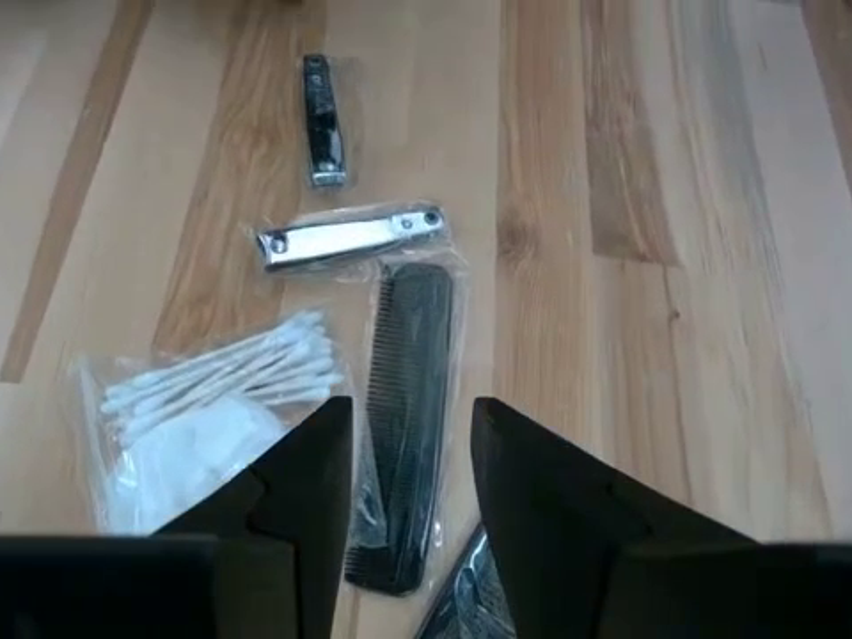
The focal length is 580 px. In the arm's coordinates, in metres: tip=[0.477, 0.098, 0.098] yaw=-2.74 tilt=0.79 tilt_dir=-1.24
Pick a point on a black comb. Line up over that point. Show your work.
Black comb: at (416, 295)
Going straight down, the gripper lands at: (365, 498)
Error right in the picture ≈ 0.020 m
Error up in the picture ≈ 0.081 m
Picture right, in the arm's axes = (cos(yaw), sin(yaw)) = (cos(-2.74), sin(-2.74)) = (-0.920, -0.391)
Picture up, in the arm's axes = (-sin(yaw), cos(yaw)) = (0.391, -0.920)
Move = error right × picture right + error up × picture up = 0.020 × (-0.920, -0.391) + 0.081 × (0.391, -0.920) = (0.013, -0.082) m
Target = tip + move = (0.477, 0.098) + (0.013, -0.082) = (0.490, 0.016) m
Distance to move = √(0.013² + (-0.082)²) = 0.083 m
Already lined up (within 0.02 m)? 0.083 ≥ 0.02, so no
